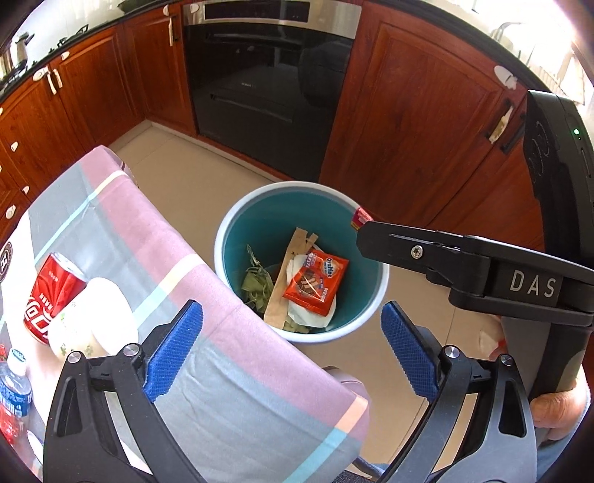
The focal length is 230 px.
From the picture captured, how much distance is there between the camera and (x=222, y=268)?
25.8 centimetres

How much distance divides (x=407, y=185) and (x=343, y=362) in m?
0.540

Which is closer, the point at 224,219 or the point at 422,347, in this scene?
the point at 422,347

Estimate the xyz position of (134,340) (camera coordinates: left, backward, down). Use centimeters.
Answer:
(14.5, -16.2, 9.2)

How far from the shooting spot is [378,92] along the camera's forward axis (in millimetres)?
395

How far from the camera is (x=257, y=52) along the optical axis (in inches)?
17.79

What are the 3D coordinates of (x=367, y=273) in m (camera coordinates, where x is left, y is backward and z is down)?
(-0.118, -0.334, 0.049)

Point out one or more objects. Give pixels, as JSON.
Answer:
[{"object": "red can", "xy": [51, 293]}]

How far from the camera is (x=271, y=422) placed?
0.145 m

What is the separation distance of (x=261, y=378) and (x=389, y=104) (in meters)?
0.538

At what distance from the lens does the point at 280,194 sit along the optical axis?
0.342 m

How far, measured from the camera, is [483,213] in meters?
0.432

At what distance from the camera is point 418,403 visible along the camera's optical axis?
538 millimetres

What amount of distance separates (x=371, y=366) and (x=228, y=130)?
96.4 cm

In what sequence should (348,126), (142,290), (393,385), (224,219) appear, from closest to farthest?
(142,290), (224,219), (348,126), (393,385)

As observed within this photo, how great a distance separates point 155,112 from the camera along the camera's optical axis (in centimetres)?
91.8

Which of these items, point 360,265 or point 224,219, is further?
point 360,265

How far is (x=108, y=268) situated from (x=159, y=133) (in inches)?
47.96
